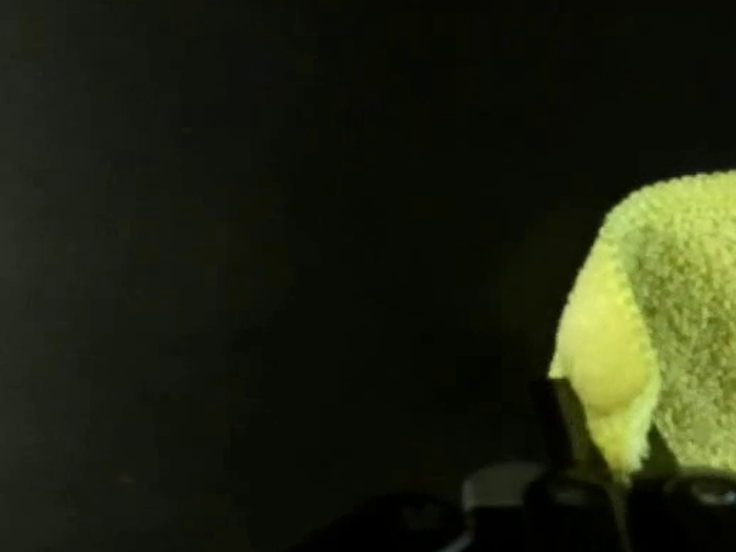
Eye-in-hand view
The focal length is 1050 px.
the spot at (87, 85) depth estimate:
17.3cm
depth to the spot at (703, 312):
18.2cm
the spot at (659, 193) observed depth:
18.0cm
depth to the spot at (693, 188):
18.0cm
the spot at (363, 242) depth (from camera):
18.0cm
